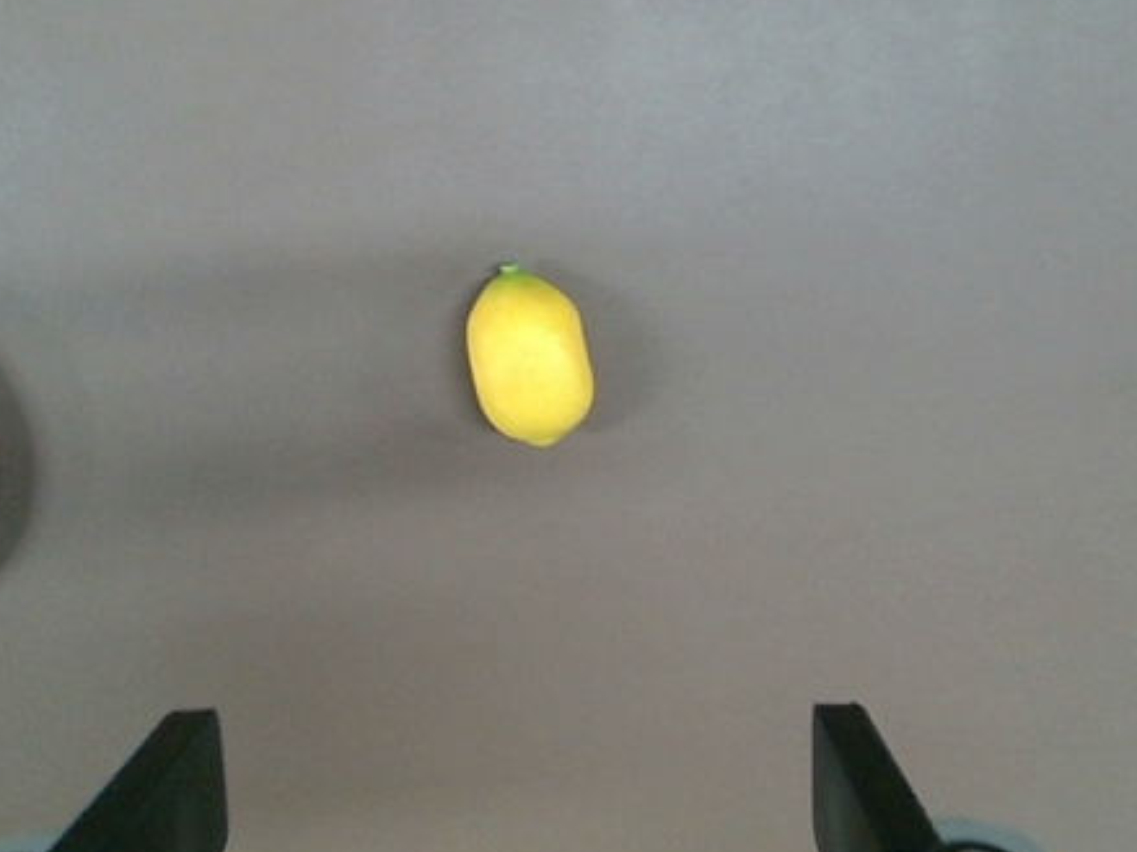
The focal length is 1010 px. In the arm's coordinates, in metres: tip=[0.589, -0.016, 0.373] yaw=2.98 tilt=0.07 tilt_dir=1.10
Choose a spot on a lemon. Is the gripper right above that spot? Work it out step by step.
Lemon: at (524, 340)
Going straight down, the gripper lands at: (572, 352)
Error right in the image ≈ -0.023 m
Error up in the image ≈ 0.006 m
Image right, in the arm's axes = (cos(yaw), sin(yaw)) = (cos(2.98), sin(2.98)) = (-0.987, 0.161)
Image up, in the arm's axes = (-sin(yaw), cos(yaw)) = (-0.161, -0.987)
Move = error right * image right + error up * image up = -0.023 * (-0.987, 0.161) + 0.006 * (-0.161, -0.987) = (0.022, -0.010) m
New position = tip + move = (0.589, -0.016) + (0.022, -0.010) = (0.611, -0.026) m
Distance to move = sqrt(0.022^2 + (-0.010)^2) = 0.024 m
Lined up (within 0.02 m)? 0.024 >= 0.02, so no
